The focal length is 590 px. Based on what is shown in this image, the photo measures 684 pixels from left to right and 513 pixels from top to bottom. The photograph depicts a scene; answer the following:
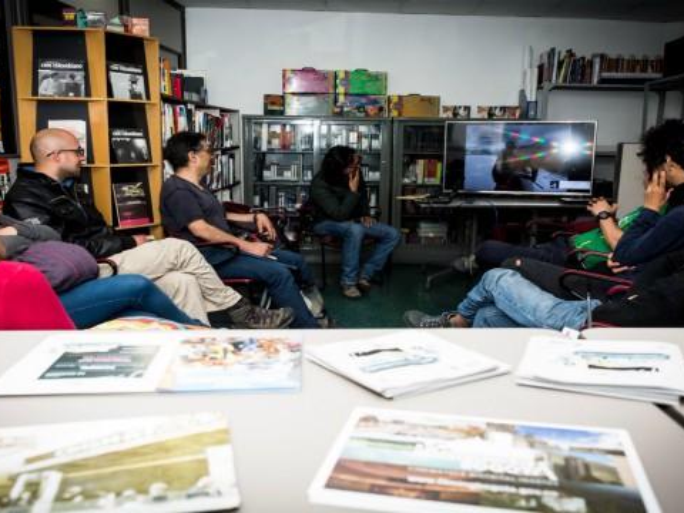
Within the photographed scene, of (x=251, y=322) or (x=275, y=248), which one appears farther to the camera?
(x=275, y=248)

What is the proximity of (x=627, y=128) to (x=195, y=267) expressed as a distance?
4.93 metres

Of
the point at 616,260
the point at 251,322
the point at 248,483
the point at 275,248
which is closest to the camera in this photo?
the point at 248,483

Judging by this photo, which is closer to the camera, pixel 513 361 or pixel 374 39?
pixel 513 361

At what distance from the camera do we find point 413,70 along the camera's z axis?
5.76m

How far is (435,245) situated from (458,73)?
171cm

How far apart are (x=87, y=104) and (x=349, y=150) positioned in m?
1.99

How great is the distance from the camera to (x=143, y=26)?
3425 mm

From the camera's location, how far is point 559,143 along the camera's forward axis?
17.3 feet

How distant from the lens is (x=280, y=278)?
10.5ft

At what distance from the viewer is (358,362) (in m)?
0.92

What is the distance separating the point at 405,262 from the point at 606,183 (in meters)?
1.97

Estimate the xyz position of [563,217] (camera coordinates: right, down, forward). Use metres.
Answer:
(2.04, -0.36, 5.43)

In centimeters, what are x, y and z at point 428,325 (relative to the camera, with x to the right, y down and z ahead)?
(45, 36, 308)

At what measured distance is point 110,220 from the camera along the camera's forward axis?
3.40m

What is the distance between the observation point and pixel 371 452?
66 centimetres

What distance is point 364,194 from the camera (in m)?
4.99

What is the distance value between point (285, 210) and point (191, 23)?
199 cm

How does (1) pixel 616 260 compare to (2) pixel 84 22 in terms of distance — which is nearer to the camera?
(1) pixel 616 260

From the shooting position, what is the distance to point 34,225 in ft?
8.08

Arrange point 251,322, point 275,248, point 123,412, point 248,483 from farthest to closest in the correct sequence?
point 275,248 > point 251,322 > point 123,412 > point 248,483

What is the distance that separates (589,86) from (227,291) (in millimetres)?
4063

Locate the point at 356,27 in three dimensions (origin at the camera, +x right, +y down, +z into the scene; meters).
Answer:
(0.15, -2.20, 5.70)
